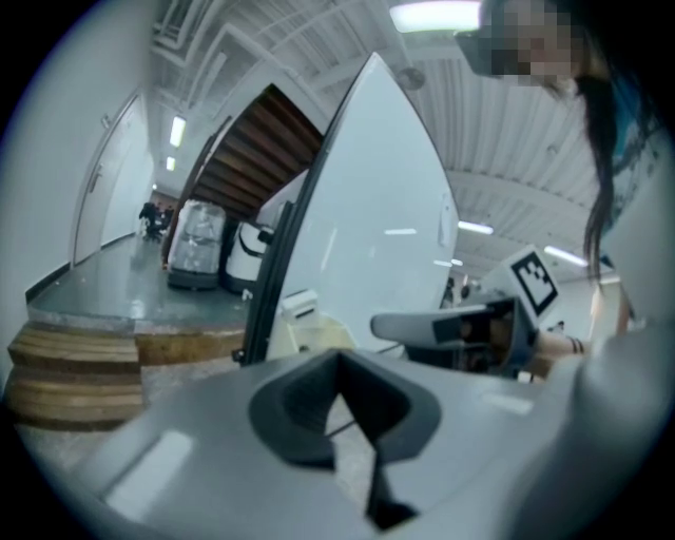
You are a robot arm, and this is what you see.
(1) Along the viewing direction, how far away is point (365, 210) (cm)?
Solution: Around 34.2 cm.
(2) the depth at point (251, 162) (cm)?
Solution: Around 201.7 cm.
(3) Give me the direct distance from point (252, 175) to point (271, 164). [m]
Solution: Around 0.369 m.
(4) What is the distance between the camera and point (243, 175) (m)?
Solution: Around 2.161 m.
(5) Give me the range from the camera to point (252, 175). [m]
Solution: Around 2.189 m.
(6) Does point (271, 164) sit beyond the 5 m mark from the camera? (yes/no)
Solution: No.
